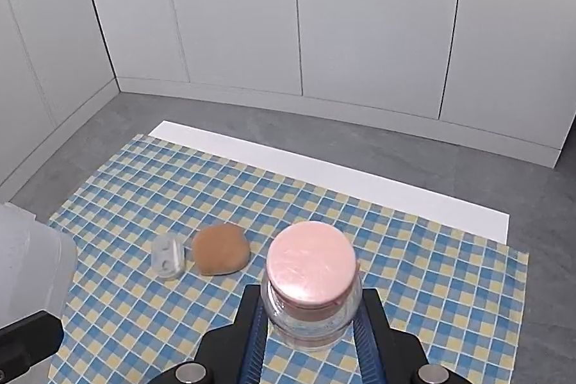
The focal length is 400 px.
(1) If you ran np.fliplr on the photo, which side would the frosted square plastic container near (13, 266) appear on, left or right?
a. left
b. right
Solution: b
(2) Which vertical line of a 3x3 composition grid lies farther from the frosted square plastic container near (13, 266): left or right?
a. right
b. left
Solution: a
